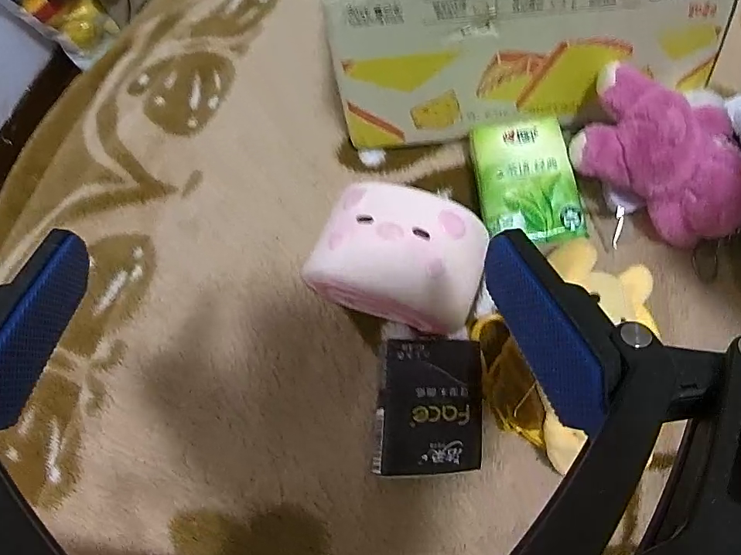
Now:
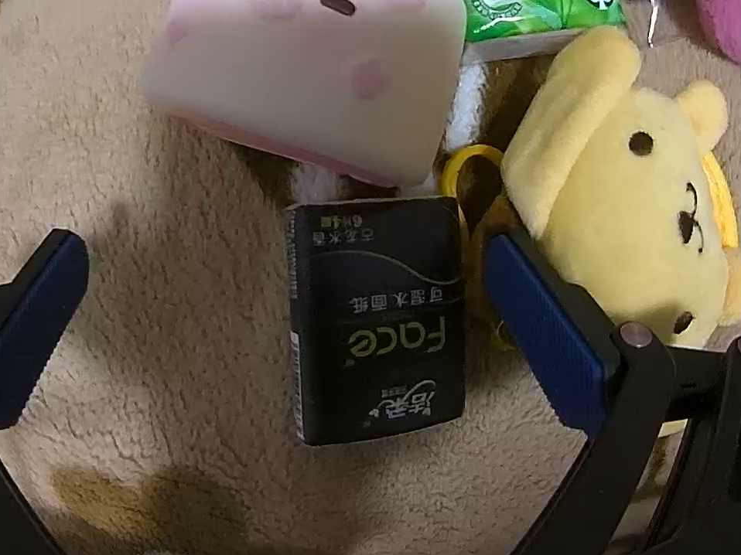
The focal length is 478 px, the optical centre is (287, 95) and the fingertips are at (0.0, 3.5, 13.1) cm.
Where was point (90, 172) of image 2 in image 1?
[249, 319]
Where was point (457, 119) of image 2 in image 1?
[483, 299]
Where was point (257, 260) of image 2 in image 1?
[356, 378]
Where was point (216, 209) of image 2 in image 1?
[332, 346]
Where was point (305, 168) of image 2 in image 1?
[390, 325]
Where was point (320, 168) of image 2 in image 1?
[400, 325]
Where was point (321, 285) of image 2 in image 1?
[398, 380]
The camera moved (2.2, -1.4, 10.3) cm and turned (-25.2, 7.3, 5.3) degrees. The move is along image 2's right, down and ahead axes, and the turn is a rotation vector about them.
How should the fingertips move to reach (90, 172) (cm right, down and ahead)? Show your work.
In image 1: (249, 319)
Lens distortion: too large to triangulate
Depth by eye ≈ 15.2 cm
Right of the camera ≈ -6.7 cm
Down from the camera ≈ 2.6 cm
From the fingertips = (right, down, depth) − fingertips = (-6.7, 2.6, 15.2) − (0.0, 3.5, 13.1) = (-6.7, -0.9, 2.1) cm
Between the fingers? no
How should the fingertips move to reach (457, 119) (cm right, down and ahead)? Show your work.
In image 1: (483, 299)
Lens distortion: too large to triangulate
Depth by eye ≈ 14.1 cm
Right of the camera ≈ 5.3 cm
Down from the camera ≈ 0.7 cm
From the fingertips = (right, down, depth) − fingertips = (5.3, 0.7, 14.1) − (0.0, 3.5, 13.1) = (5.3, -2.8, 1.0) cm
Between the fingers? no
